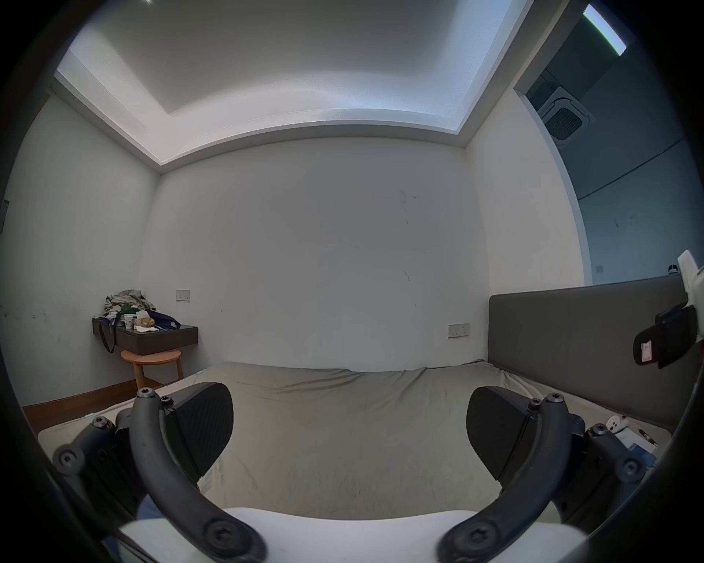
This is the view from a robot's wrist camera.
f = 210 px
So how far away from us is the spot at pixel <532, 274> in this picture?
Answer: approx. 94.2 cm
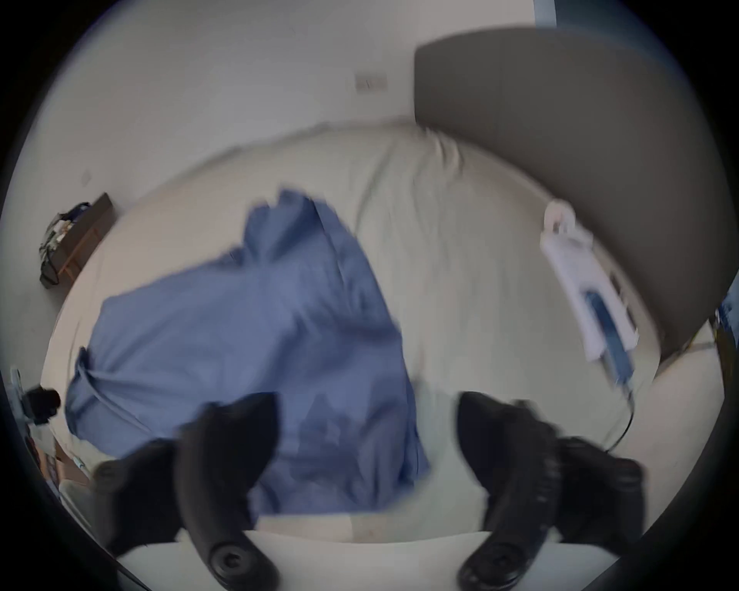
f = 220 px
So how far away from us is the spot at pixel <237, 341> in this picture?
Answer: approx. 20.8 cm
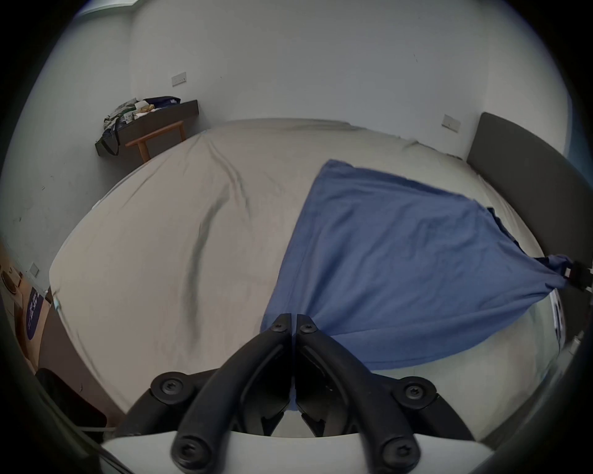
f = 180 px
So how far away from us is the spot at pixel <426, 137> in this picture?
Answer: approx. 93.8 cm
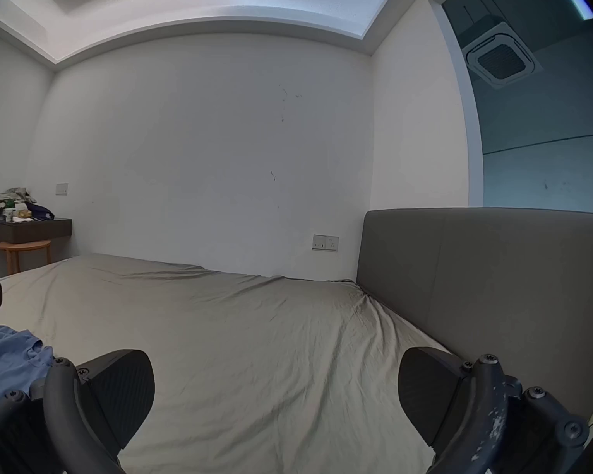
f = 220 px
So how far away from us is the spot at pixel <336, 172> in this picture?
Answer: approx. 142.8 cm
